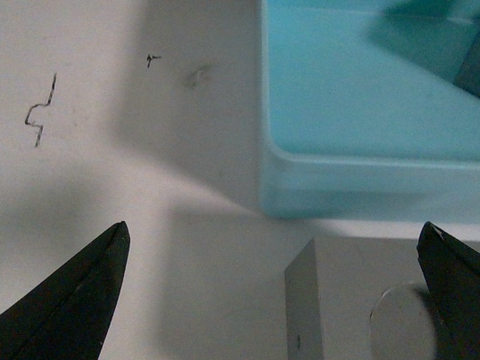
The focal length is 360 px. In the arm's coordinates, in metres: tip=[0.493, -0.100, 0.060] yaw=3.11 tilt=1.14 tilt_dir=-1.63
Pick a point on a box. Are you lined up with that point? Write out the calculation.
Box: at (372, 17)
Where the gripper would land if it went straight down: (227, 317)
Gap right in the image ≈ 0.136 m
Gap up in the image ≈ 0.274 m
Image right, in the arm's axes = (cos(yaw), sin(yaw)) = (cos(3.11), sin(3.11)) = (-1.000, 0.032)
Image up, in the arm's axes = (-sin(yaw), cos(yaw)) = (-0.032, -1.000)
Move = gap right × image right + gap up × image up = 0.136 × (-1.000, 0.032) + 0.274 × (-0.032, -1.000) = (-0.145, -0.270) m
Target = tip + move = (0.493, -0.100) + (-0.145, -0.270) = (0.348, -0.370) m
Distance to move = √((-0.145)² + (-0.270)²) = 0.306 m
Lined up (within 0.02 m)? 0.306 ≥ 0.02, so no
